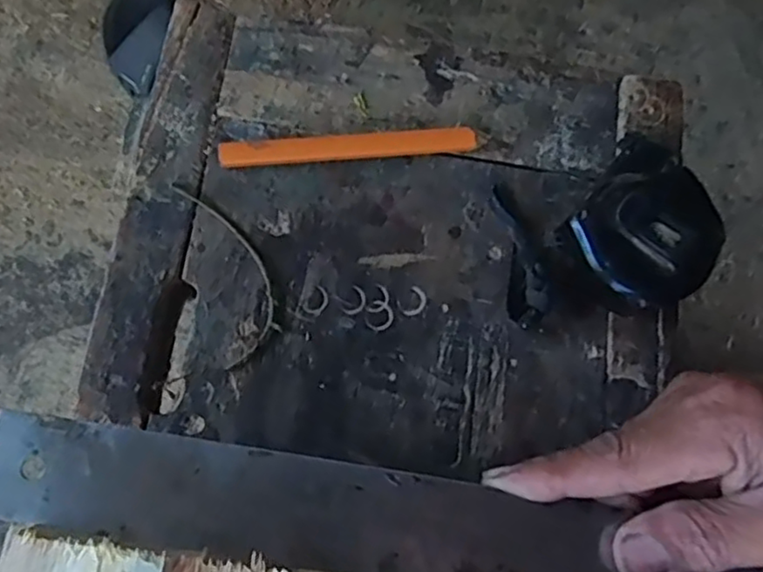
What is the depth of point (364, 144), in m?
0.302
